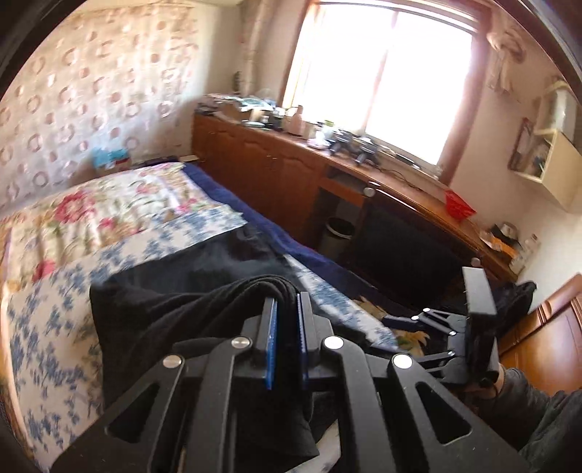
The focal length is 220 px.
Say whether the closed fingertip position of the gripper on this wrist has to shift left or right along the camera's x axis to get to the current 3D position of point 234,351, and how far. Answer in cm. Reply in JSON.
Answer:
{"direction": "left", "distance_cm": 1.9}

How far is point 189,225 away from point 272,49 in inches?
79.37

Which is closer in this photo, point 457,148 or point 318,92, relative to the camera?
point 457,148

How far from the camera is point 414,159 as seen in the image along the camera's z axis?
1337mm

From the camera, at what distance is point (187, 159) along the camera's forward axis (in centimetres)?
196.5

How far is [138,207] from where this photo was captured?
0.862 metres

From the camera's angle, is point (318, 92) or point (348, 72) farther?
point (318, 92)

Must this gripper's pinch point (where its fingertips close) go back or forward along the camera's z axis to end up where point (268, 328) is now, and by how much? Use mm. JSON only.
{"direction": "back", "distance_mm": 45}

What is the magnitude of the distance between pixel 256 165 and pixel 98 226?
1182 millimetres

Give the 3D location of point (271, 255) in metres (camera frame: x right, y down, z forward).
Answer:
(-0.030, 0.024, 0.386)

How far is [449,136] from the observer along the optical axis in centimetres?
109.0

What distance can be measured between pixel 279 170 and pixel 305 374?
1515 mm

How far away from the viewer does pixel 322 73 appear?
57.99 inches

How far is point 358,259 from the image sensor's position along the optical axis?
857 mm

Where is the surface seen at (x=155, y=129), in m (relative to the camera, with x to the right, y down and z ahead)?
(-1.213, -1.025, 1.592)

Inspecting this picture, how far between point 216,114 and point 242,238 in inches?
70.52

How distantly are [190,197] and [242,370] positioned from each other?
1.102 meters

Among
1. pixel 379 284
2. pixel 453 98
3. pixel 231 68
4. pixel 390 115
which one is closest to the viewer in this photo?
pixel 379 284

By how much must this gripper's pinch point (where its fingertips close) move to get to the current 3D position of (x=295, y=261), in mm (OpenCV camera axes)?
(12, 2, 293)

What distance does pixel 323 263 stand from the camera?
0.836 metres

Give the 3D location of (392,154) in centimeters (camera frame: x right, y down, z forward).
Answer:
(72.0, -61.0, 135.0)

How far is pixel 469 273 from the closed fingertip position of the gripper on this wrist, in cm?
22.1

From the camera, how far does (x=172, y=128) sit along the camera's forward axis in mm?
1727

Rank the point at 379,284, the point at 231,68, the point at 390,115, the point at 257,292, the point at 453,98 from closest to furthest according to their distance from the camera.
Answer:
the point at 257,292
the point at 379,284
the point at 453,98
the point at 390,115
the point at 231,68

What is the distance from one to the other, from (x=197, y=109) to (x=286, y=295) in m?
2.347

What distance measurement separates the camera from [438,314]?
260mm

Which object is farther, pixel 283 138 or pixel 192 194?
pixel 283 138
